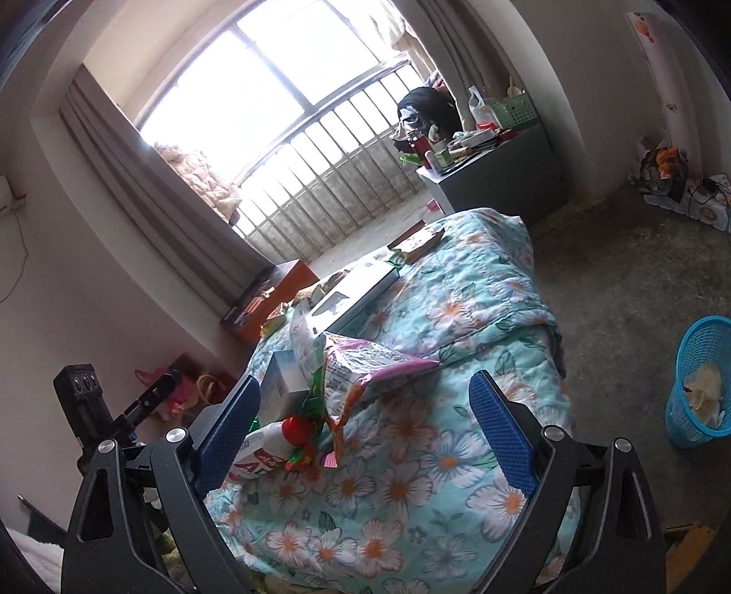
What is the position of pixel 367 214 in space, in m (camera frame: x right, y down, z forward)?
(0.042, -0.787, 2.455)

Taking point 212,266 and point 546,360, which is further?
point 212,266

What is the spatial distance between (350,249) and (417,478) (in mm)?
2135

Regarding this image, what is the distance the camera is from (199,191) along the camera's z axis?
1713 mm

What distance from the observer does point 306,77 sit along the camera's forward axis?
1806 millimetres

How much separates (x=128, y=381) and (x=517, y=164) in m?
2.247

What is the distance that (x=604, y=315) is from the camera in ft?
2.029

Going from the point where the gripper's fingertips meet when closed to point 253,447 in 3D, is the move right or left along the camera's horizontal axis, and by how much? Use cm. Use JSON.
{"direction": "left", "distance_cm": 14.3}

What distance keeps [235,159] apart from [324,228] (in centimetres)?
109.4

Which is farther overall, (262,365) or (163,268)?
(163,268)

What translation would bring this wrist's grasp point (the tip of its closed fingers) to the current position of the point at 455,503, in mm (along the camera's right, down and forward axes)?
(78, 135, 56)

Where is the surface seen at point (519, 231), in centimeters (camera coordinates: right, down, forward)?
(37.1, -16.6, 57.6)

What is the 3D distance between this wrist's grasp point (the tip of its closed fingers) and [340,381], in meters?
0.139

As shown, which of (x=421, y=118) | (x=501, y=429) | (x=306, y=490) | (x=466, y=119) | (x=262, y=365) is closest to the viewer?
(x=501, y=429)

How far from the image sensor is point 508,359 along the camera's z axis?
262 mm

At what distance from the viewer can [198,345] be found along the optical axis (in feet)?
4.378

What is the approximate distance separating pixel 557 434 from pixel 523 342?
22.6 cm

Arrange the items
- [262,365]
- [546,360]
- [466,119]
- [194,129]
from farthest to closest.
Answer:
[194,129], [466,119], [262,365], [546,360]

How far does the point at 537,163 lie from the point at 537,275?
0.502m

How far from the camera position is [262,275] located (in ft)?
5.231

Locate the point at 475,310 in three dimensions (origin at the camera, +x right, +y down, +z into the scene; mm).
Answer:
(138, 9, 324)

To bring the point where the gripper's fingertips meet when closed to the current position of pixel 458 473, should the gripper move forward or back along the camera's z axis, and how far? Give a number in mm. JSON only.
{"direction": "forward", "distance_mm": 80}

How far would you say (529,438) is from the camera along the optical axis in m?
0.071

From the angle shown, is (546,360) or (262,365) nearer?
(546,360)

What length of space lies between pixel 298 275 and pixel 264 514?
3.543 feet

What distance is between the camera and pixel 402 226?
1.949m

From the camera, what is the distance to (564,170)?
3.249 ft
